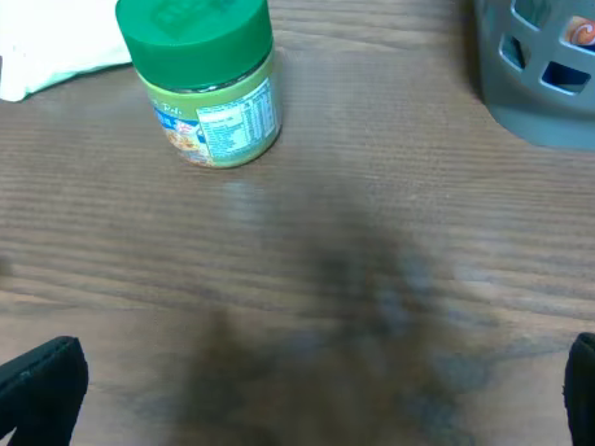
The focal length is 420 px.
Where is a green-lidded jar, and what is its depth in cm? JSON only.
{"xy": [195, 22], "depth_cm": 17.5}
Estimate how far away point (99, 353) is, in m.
0.188
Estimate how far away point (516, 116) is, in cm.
22.4
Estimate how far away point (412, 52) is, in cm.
27.5
